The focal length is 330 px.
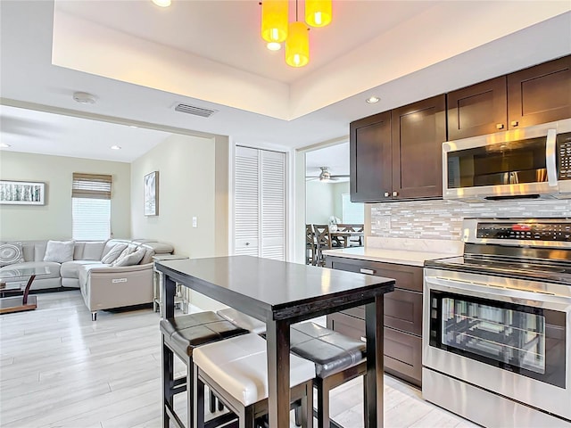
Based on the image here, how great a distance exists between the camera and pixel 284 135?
3.81m

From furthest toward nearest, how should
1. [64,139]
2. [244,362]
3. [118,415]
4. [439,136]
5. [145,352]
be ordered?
[64,139]
[145,352]
[439,136]
[118,415]
[244,362]

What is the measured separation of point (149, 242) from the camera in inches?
199

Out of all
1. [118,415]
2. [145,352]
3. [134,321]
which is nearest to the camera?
[118,415]

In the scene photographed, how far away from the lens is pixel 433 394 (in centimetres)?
215

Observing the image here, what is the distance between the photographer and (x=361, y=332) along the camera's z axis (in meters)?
2.72

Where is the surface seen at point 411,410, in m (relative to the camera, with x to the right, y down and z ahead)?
(0.80, 1.25, 2.08)

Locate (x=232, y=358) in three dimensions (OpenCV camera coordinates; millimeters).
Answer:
(-215, 583, 1319)

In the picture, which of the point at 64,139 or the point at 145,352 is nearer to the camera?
the point at 145,352

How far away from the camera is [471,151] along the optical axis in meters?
2.23

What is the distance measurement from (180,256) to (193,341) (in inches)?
126

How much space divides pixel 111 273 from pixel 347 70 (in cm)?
359

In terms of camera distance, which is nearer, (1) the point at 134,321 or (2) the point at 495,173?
(2) the point at 495,173

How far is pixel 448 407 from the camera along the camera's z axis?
2062mm

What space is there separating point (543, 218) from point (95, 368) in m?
3.48

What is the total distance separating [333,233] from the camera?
780cm

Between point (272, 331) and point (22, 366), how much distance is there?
2.87 m

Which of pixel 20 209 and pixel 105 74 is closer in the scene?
pixel 105 74

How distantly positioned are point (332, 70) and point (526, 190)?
64.8 inches

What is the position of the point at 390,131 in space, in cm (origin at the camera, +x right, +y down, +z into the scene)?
(91, -71, 282)

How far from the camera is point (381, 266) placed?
99.1 inches

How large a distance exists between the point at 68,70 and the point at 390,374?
313 centimetres

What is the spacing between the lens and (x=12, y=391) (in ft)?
7.60
